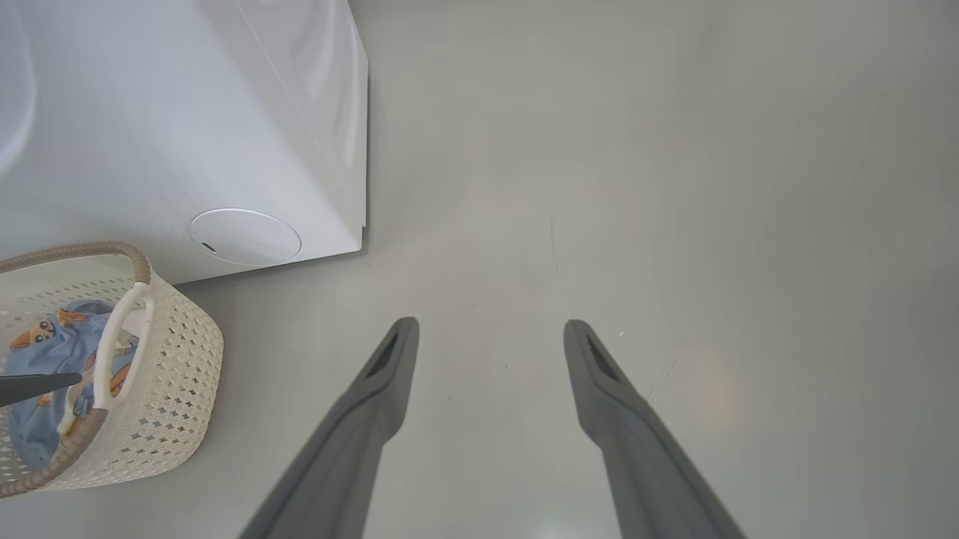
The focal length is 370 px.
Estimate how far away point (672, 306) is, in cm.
38.4
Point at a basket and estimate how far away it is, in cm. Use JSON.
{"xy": [135, 439], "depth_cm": 29.0}
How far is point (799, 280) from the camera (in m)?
0.380
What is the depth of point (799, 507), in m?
0.286
